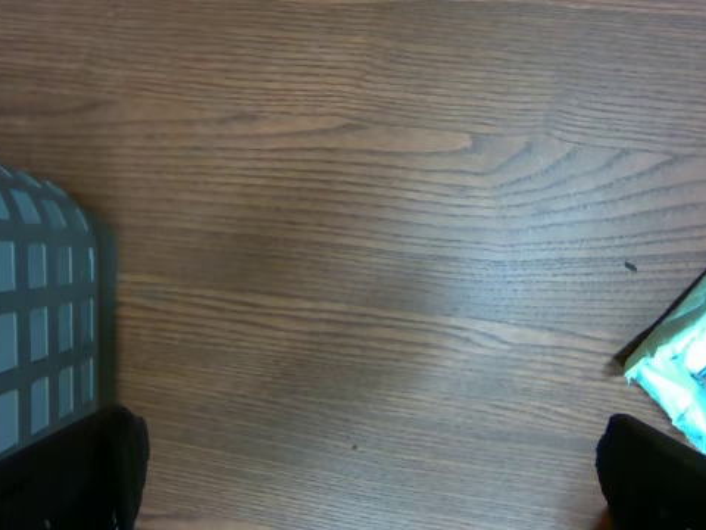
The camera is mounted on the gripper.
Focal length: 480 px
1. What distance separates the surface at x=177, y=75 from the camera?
Maybe 0.336 m.
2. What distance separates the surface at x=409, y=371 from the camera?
Maybe 0.322 m.
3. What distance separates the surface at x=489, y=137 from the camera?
Maybe 0.314 m.
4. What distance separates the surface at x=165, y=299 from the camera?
Maybe 0.340 m.
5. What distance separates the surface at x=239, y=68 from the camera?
Maybe 0.331 m.
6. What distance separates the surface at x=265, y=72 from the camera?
Maybe 0.329 m.
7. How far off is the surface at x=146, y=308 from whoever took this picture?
Approximately 0.342 m.
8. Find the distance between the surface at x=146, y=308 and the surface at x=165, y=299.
roughly 0.016 m
